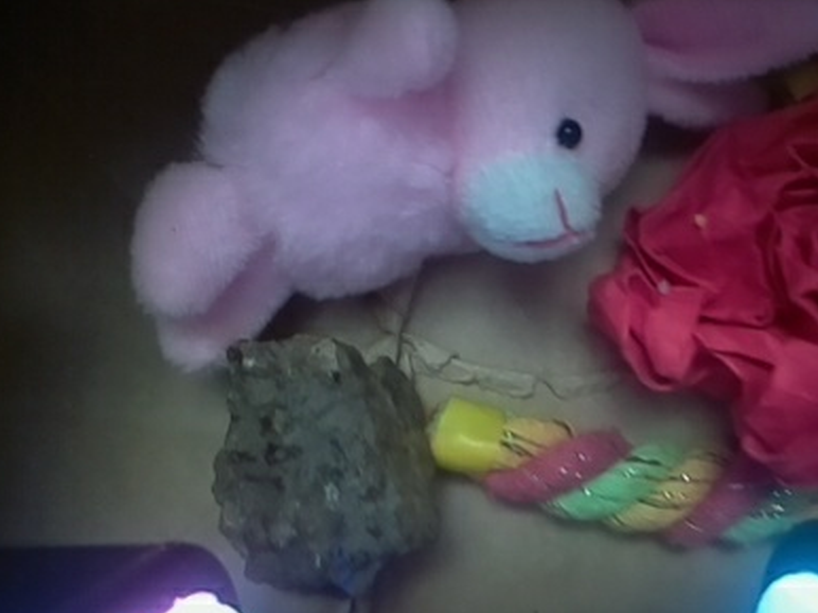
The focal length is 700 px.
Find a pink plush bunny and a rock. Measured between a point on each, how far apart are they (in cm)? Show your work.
Pink plush bunny: at (405, 141), depth ~ 8.9 cm
Rock: at (325, 467), depth ~ 9.7 cm
Offset in the image plane ~ 4.5 cm
Depth offset = 9.7 - 8.9 = 0.8 cm
Total distance = sqrt(offset in the image plane**2 + depth offset**2) = sqrt(4.5**2 + 0.8**2) = 4.6 cm
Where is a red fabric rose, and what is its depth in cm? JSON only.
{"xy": [799, 291], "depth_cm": 9.7}
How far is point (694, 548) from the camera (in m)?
0.134
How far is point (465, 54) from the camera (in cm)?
8.8
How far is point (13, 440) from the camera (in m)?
0.123
